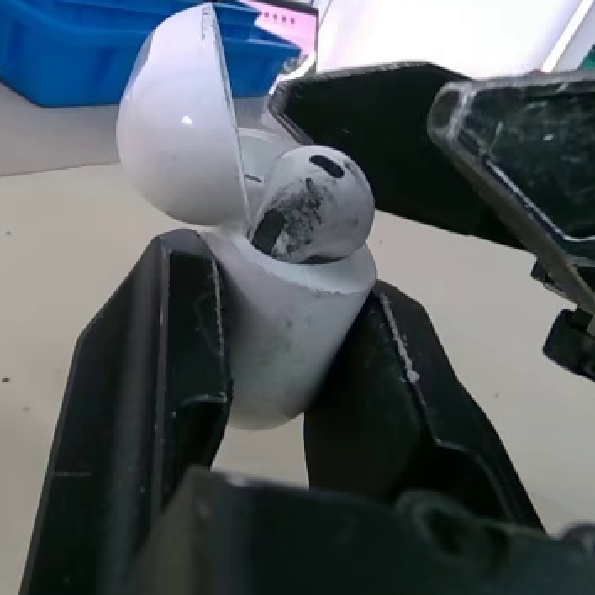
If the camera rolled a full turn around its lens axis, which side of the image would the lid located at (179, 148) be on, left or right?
Left
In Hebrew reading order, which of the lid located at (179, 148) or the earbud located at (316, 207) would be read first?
The earbud
